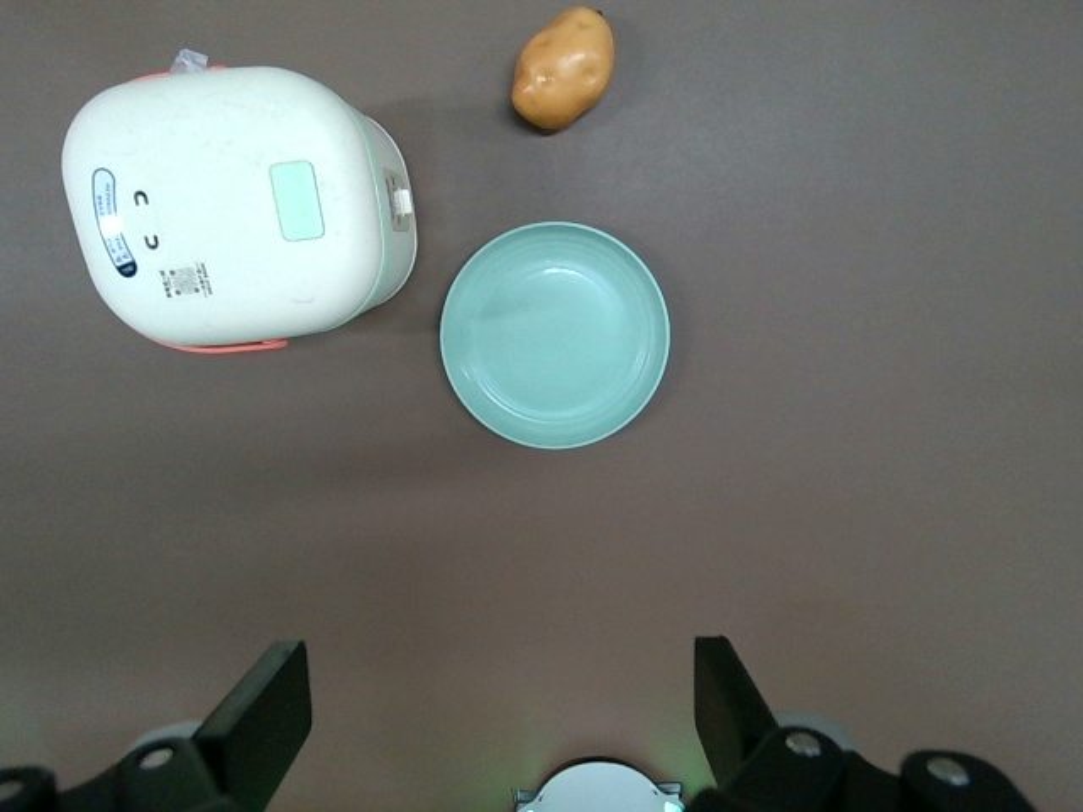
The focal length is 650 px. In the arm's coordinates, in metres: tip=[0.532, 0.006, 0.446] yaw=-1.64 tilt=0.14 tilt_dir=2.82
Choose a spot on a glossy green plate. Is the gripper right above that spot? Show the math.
Glossy green plate: at (554, 325)
Going straight down, the gripper lands at: (557, 335)
Offset right in the image ~ -0.003 m
Offset up in the image ~ 0.009 m
Image right, in the arm's axes = (cos(yaw), sin(yaw)) = (cos(-1.64), sin(-1.64)) = (-0.069, -0.998)
Image up, in the arm's axes = (-sin(yaw), cos(yaw)) = (0.998, -0.069)
Move = offset right * image right + offset up * image up = -0.003 * (-0.069, -0.998) + 0.009 * (0.998, -0.069) = (0.009, 0.002) m
New position = tip + move = (0.532, 0.006) + (0.009, 0.002) = (0.541, 0.008) m
Distance to move = sqrt(0.009**2 + 0.002**2) = 0.009 m
Lined up (within 0.02 m)? 0.009 < 0.02, so yes
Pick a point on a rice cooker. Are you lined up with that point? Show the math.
Rice cooker: at (242, 207)
Going straight down, the gripper lands at: (557, 335)
Offset right in the image ~ -0.179 m
Offset up in the image ~ 0.109 m
Image right, in the arm's axes = (cos(yaw), sin(yaw)) = (cos(-1.64), sin(-1.64)) = (-0.069, -0.998)
Image up, in the arm's axes = (-sin(yaw), cos(yaw)) = (0.998, -0.069)
Move = offset right * image right + offset up * image up = -0.179 * (-0.069, -0.998) + 0.109 * (0.998, -0.069) = (0.121, 0.171) m
New position = tip + move = (0.532, 0.006) + (0.121, 0.171) = (0.653, 0.177) m
Distance to move = sqrt(0.121**2 + 0.171**2) = 0.209 m
Lined up (within 0.02 m)? 0.209 >= 0.02, so no
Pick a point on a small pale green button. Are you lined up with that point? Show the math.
Small pale green button: at (291, 178)
Going straight down, the gripper lands at: (557, 335)
Offset right in the image ~ -0.148 m
Offset up in the image ~ 0.125 m
Image right, in the arm's axes = (cos(yaw), sin(yaw)) = (cos(-1.64), sin(-1.64)) = (-0.069, -0.998)
Image up, in the arm's axes = (-sin(yaw), cos(yaw)) = (0.998, -0.069)
Move = offset right * image right + offset up * image up = -0.148 * (-0.069, -0.998) + 0.125 * (0.998, -0.069) = (0.135, 0.139) m
New position = tip + move = (0.532, 0.006) + (0.135, 0.139) = (0.667, 0.145) m
Distance to move = sqrt(0.135**2 + 0.139**2) = 0.194 m
Lined up (within 0.02 m)? 0.194 >= 0.02, so no
